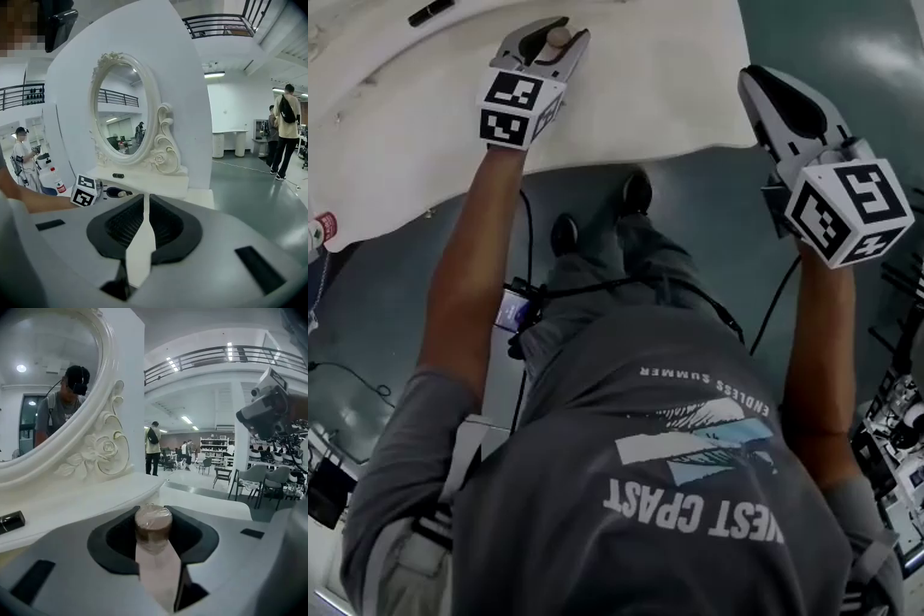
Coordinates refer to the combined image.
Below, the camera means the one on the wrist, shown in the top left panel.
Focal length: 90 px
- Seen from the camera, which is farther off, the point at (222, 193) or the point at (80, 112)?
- The point at (222, 193).
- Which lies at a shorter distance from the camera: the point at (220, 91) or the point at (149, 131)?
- The point at (149, 131).
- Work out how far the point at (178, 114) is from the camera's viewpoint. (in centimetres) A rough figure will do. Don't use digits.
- Thirty-six centimetres.
